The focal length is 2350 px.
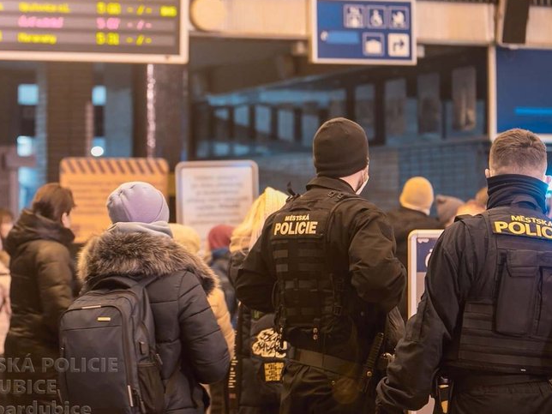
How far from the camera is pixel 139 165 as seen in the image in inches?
812

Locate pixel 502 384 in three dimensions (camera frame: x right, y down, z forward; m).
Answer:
(0.78, 0.61, 8.11)

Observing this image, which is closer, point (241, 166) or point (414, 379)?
point (414, 379)

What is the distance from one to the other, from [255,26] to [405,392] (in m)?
13.3

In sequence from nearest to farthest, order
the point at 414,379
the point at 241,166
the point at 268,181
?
1. the point at 414,379
2. the point at 241,166
3. the point at 268,181

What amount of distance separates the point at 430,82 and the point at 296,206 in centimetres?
1491

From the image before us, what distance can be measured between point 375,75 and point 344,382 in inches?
665

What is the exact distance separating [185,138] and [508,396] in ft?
44.7

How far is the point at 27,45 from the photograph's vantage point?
18.6 metres

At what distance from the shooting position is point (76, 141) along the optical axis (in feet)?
72.4

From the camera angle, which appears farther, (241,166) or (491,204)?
(241,166)

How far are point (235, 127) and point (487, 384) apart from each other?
80.6 ft

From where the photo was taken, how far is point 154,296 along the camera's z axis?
8.92 metres

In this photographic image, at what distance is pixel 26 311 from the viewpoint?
1274cm

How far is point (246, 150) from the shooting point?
3271 cm

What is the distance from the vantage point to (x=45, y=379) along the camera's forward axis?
12392mm

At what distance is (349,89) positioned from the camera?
87.6 feet

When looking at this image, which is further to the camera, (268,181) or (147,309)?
(268,181)

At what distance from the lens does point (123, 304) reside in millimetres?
8650

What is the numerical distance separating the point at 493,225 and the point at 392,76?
1722 cm

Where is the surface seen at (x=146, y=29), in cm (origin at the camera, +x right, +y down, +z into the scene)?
(-106, -144, 1910)

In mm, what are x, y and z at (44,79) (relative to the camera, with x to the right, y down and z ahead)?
(-2223, -1225, 22502)

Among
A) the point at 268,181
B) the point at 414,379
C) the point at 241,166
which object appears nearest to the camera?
the point at 414,379
